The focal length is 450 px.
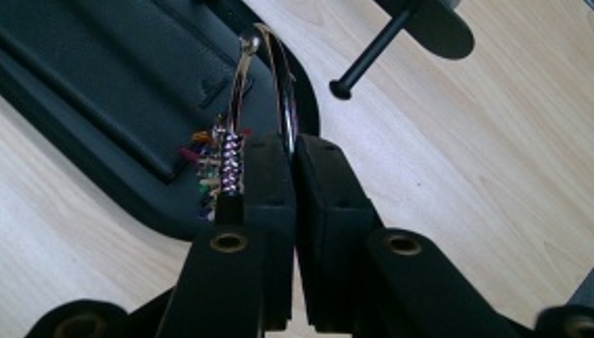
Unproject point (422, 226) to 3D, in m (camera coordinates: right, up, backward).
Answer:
(0.095, -0.044, -0.362)

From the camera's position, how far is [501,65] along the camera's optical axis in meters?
0.380

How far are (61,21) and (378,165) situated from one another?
0.809 feet

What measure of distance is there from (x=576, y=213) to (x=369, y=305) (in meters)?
0.384

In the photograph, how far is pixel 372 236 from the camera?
0.078m

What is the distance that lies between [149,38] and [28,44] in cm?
7.8

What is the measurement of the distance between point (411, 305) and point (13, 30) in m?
0.311

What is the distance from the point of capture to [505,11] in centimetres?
38.2

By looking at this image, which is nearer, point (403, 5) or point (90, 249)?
point (403, 5)

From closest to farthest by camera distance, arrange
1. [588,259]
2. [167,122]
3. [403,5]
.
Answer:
[403,5] < [167,122] < [588,259]

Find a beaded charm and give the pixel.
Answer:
[224,161]

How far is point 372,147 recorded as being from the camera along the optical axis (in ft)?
1.160

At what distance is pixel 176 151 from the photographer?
29.9 centimetres

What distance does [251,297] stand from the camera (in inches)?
2.43

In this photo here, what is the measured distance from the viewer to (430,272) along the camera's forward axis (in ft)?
0.227

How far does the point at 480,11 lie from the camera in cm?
37.7

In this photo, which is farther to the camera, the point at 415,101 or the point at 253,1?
the point at 415,101

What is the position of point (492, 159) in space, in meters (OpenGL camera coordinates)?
(0.155, 0.008, -0.377)
